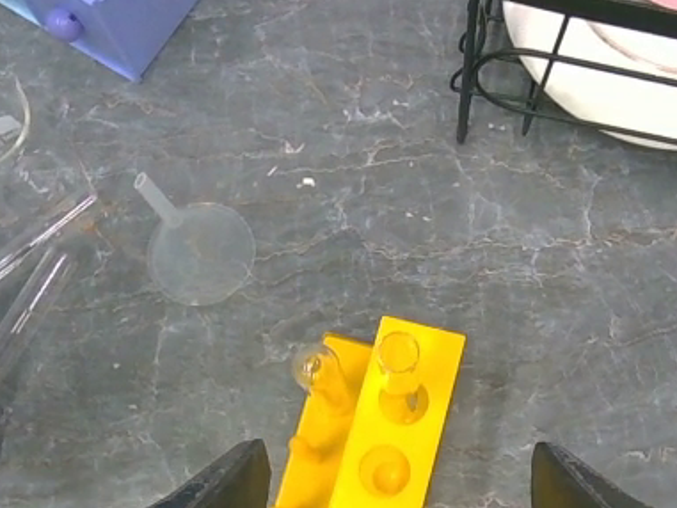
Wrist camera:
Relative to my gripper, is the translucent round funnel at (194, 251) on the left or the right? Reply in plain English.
Left.

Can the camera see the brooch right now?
no

